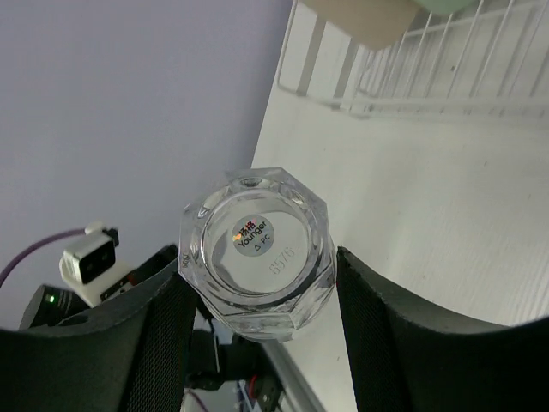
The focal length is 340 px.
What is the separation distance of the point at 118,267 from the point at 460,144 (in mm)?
382

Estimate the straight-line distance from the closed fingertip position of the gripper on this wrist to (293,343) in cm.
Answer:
42.1

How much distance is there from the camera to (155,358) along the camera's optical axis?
0.294ft

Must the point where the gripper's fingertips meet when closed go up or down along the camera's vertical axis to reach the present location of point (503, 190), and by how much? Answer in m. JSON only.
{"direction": "up", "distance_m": 0.034}

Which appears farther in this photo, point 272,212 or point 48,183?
point 48,183

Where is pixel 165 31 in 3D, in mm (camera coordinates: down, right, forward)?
(-361, -222, 683)

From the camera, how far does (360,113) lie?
1.515 ft

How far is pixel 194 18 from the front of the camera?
69.8cm

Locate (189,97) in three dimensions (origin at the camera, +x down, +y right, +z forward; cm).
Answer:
(-24.2, -18.5, 73.9)

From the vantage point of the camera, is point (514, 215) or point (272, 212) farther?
point (514, 215)

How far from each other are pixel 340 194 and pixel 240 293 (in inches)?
15.18

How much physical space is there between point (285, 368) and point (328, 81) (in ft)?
1.542

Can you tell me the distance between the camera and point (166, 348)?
0.098m

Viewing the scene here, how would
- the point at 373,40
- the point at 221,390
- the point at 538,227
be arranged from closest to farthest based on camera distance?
the point at 538,227
the point at 373,40
the point at 221,390

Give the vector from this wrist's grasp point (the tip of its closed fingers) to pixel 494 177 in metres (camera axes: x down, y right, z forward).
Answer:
(-0.046, 0.194, 0.138)

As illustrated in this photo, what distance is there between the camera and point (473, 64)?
321 millimetres

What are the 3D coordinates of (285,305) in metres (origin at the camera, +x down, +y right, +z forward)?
(0.031, 0.004, 0.106)

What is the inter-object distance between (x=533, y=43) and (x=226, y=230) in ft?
1.045

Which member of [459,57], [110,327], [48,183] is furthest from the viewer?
[48,183]

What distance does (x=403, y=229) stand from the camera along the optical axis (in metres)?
0.366

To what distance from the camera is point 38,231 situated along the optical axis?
2.286ft

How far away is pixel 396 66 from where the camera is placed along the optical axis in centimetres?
41.3

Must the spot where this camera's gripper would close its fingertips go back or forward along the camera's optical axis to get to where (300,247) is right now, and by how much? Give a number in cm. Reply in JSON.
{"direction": "back", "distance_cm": 4.0}

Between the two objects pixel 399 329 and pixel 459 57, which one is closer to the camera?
pixel 399 329

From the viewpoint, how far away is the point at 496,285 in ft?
0.893

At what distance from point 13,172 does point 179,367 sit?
730 millimetres

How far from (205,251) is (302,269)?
3.2 centimetres
